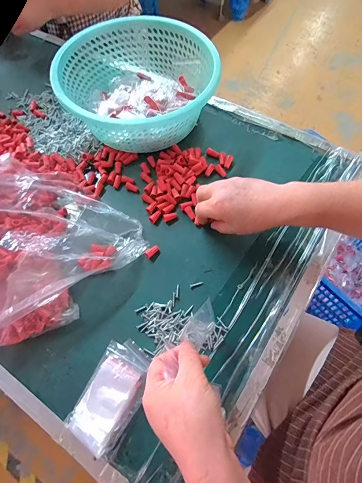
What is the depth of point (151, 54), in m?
0.472
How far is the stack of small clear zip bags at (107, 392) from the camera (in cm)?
36.3
